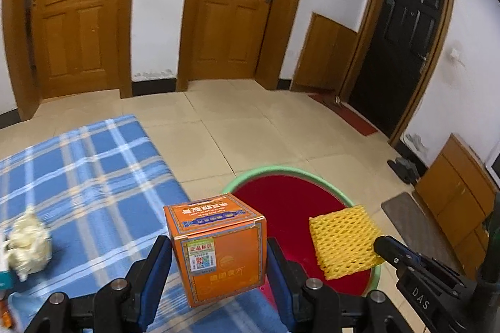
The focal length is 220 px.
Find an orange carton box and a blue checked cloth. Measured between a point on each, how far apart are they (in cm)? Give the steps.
Orange carton box: pixel (219, 247), depth ~ 10.0 cm
Blue checked cloth: pixel (85, 177), depth ~ 24.9 cm
Offset across the image ~ 17.7 cm
Depth offset = 24.9 - 10.0 = 14.9 cm
Straight-line distance = sqrt(offset across the image**2 + depth offset**2) = sqrt(17.7**2 + 14.9**2) = 23.1 cm
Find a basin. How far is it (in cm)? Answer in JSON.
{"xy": [280, 171], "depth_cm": 33.8}
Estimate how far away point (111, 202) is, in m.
0.23
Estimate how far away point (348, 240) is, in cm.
21.2
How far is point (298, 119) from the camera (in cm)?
166.5
